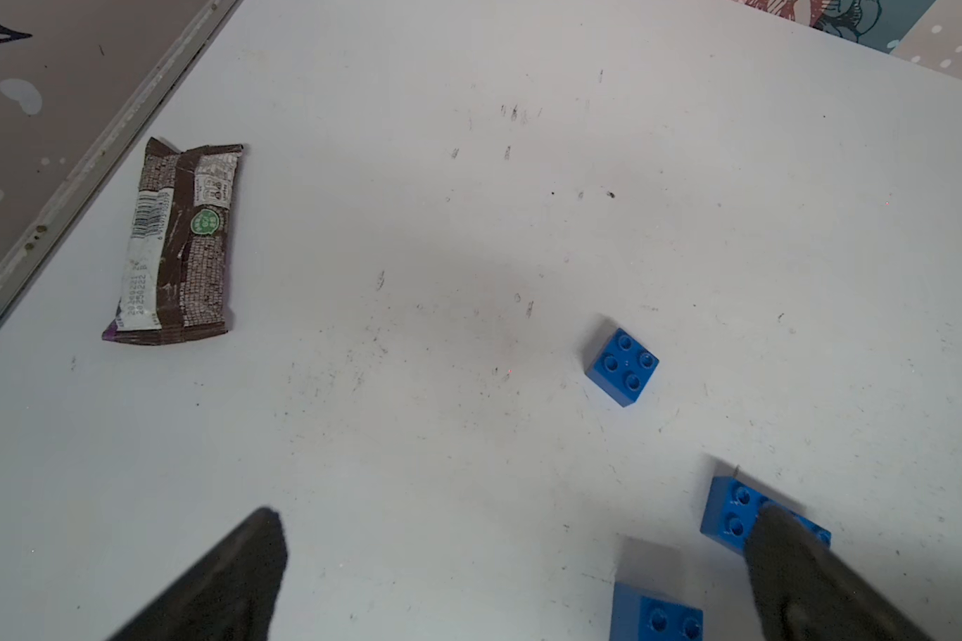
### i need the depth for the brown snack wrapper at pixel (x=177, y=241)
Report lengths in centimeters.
28.1 cm

